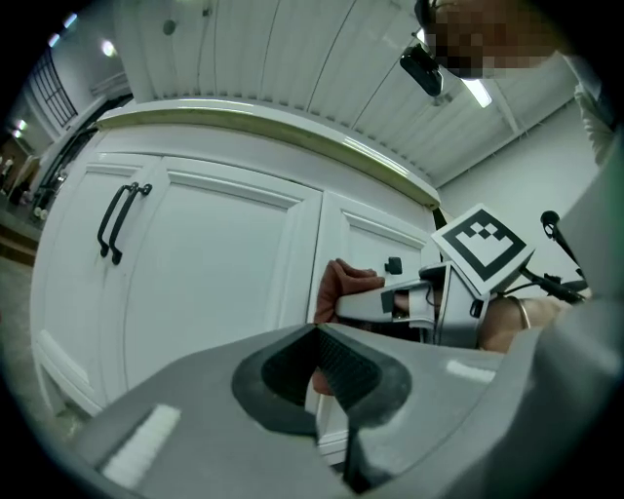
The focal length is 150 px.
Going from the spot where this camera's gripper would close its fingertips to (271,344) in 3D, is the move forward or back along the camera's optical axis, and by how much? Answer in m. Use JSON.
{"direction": "back", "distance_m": 0.036}

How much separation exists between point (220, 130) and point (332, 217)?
276mm

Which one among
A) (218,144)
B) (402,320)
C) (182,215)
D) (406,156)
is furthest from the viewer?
(406,156)

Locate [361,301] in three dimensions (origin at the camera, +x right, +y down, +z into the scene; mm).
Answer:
(49, 51, 138)

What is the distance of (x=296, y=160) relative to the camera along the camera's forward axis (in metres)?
0.24

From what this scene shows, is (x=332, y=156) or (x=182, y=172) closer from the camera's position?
(x=182, y=172)

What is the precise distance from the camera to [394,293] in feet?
0.38

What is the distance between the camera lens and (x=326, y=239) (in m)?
0.21

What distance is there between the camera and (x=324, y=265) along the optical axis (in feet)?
0.67

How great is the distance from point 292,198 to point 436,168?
3212 mm

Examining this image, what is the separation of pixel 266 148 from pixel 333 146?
5.02 inches

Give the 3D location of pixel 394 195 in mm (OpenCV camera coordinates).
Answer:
(195, -130, 309)

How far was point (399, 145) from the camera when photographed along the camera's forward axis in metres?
1.86

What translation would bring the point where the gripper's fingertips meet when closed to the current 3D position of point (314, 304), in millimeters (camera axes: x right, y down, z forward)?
(-5, 18, 75)

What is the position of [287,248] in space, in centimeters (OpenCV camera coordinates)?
(-3.4, -0.3, 19.6)

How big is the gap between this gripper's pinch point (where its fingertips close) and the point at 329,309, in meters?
0.05

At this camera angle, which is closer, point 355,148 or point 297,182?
point 297,182

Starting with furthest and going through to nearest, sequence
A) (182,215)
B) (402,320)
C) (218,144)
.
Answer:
(218,144), (182,215), (402,320)

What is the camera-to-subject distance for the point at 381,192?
295mm

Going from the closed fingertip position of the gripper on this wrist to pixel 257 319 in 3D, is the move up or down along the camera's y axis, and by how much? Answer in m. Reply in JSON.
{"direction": "down", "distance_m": 0.031}

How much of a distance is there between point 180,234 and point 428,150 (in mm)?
3059

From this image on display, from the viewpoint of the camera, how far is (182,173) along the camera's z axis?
6.62 inches

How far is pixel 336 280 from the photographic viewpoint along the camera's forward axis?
15.7cm

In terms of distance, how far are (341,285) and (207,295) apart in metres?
0.16

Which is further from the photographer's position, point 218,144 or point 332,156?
point 332,156

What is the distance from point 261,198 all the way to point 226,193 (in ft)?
0.17

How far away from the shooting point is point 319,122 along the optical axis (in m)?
1.73
